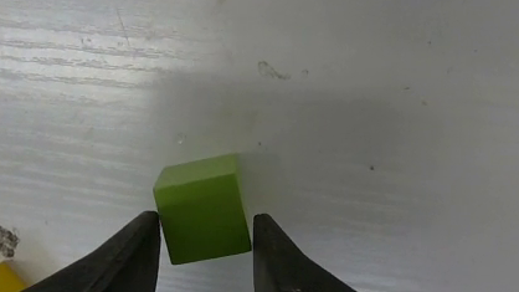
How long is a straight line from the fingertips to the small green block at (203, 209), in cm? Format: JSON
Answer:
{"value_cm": 0.8}
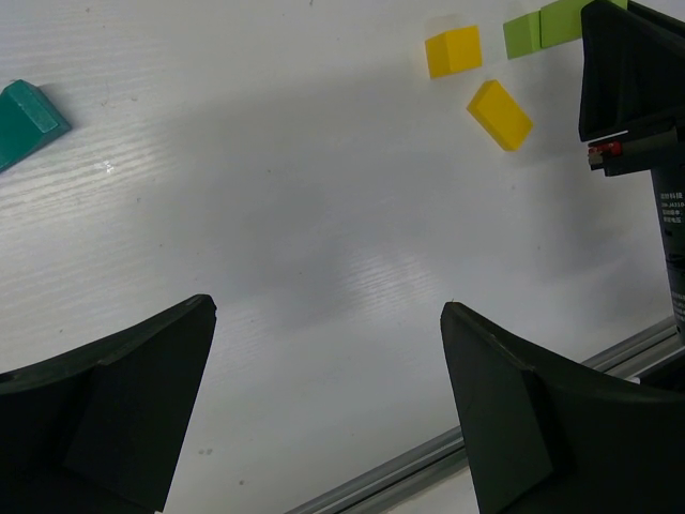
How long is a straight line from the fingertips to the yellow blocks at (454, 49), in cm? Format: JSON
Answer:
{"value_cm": 20.7}
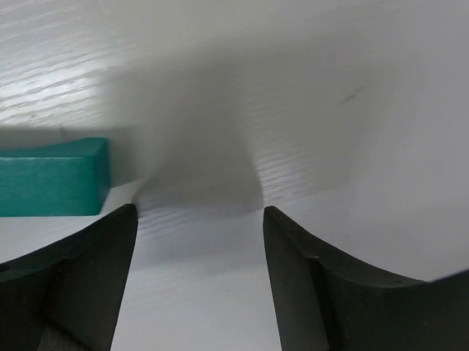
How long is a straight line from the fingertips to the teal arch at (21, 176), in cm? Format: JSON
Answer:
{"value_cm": 7.2}
